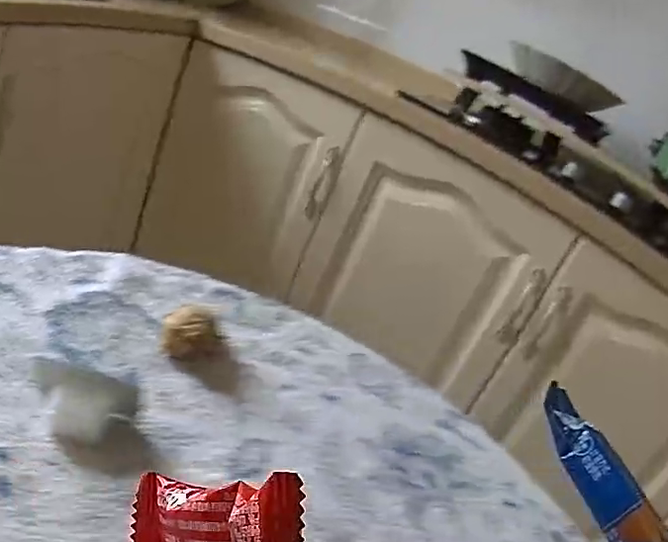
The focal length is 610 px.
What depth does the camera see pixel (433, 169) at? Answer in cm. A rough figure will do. 95 centimetres from the camera.
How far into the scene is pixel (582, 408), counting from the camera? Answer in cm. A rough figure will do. 90 centimetres from the camera.
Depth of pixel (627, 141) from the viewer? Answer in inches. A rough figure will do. It's roughly 52 inches from the lens.
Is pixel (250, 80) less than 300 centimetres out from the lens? Yes
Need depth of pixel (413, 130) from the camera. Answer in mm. Depth: 957 millimetres.
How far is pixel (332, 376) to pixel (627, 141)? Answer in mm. My estimate is 1213 millimetres.
